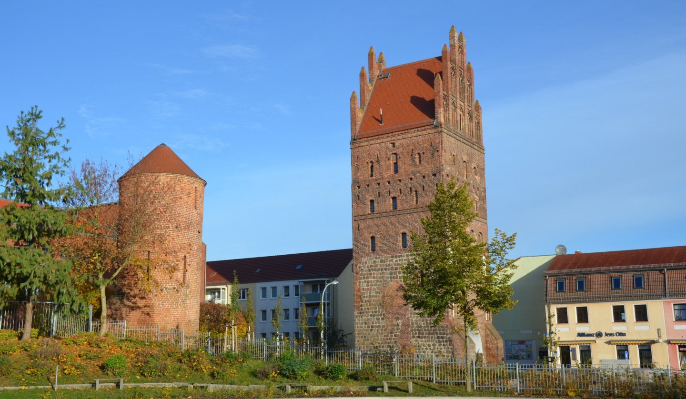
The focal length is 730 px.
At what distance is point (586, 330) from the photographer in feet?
170

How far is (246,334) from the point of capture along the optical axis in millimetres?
58375

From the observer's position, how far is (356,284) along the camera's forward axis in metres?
51.2

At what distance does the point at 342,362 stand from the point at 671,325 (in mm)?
24387

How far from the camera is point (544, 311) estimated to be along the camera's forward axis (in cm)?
5709

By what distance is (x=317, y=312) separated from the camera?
72562mm

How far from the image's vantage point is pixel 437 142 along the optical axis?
4981 centimetres

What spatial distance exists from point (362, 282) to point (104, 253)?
18.6m

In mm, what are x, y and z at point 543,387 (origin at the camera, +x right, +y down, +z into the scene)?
(8023, 7528, 29188)

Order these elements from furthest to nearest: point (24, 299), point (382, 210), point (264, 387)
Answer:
1. point (382, 210)
2. point (24, 299)
3. point (264, 387)

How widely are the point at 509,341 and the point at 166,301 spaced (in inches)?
1139

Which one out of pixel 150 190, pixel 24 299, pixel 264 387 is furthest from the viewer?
pixel 150 190

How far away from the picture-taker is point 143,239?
40.1 metres

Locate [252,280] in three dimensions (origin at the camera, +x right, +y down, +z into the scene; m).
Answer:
(-9.74, 8.67, 78.44)

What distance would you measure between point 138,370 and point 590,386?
18.3 metres

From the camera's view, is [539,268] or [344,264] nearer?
[539,268]

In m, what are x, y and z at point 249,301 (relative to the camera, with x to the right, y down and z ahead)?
(-7.86, 8.58, 61.31)

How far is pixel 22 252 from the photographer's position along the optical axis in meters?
32.4

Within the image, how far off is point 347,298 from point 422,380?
1386 inches

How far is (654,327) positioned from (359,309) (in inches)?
781

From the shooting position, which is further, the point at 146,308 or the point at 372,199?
the point at 372,199

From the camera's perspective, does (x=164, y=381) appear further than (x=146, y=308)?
No

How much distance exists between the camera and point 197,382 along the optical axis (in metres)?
29.7
